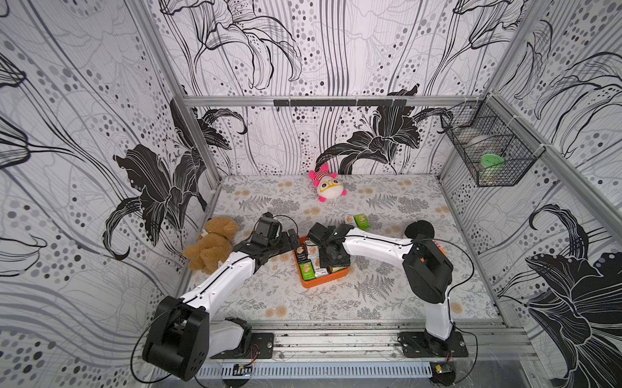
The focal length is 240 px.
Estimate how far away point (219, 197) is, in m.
1.16
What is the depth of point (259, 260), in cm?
61.0
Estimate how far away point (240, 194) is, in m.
1.17
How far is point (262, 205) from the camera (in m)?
1.12
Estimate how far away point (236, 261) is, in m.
0.56
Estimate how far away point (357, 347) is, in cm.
76.0
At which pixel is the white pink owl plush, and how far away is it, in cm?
(328, 186), 109.8 cm
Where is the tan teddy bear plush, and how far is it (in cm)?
(219, 230), 93.0 cm
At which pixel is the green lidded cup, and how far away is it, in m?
(490, 166), 0.734 m
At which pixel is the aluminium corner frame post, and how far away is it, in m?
(191, 123), 0.995 m
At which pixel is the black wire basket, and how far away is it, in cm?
(496, 149), 82.5 cm
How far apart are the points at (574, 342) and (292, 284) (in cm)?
82.0
